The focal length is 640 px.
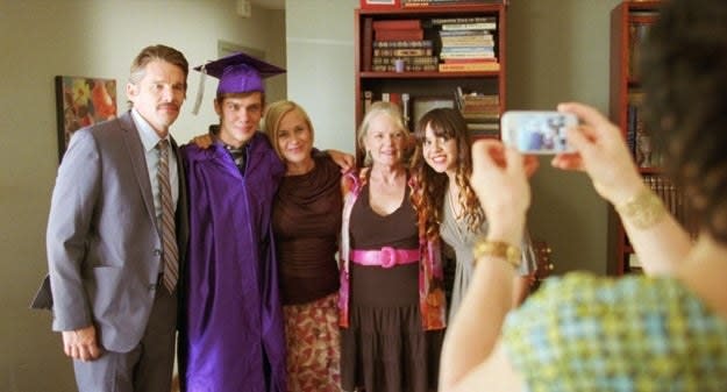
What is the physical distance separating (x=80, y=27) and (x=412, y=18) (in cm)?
166

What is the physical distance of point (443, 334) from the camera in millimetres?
2256

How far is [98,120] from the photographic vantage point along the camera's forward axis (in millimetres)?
3232

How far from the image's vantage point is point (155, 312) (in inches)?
79.6

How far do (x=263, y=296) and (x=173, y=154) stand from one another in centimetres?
57

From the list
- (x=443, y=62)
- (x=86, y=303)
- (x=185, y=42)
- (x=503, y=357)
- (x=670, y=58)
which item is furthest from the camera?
(x=185, y=42)

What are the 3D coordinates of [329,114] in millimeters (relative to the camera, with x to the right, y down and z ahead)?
(-161, -389, 3061)

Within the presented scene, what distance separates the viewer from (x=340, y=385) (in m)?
2.34

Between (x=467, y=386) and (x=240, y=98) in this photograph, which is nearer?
(x=467, y=386)

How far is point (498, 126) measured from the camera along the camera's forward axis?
8.83 ft

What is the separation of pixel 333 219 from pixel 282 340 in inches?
18.0

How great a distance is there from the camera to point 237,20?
184 inches

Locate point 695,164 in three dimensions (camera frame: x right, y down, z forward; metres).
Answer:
(0.28, -0.03, 0.54)

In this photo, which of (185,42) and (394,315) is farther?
(185,42)

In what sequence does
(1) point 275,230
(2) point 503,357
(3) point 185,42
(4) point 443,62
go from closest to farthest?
1. (2) point 503,357
2. (1) point 275,230
3. (4) point 443,62
4. (3) point 185,42

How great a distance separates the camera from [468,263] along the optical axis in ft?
7.04

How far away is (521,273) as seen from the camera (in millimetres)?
2002

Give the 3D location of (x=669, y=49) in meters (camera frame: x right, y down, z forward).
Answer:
(0.26, -0.13, 0.55)

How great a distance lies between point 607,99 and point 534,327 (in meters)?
2.53

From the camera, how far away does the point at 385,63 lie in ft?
8.76

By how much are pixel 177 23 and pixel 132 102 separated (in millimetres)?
2085

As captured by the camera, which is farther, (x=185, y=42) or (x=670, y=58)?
(x=185, y=42)

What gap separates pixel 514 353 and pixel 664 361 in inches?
5.3
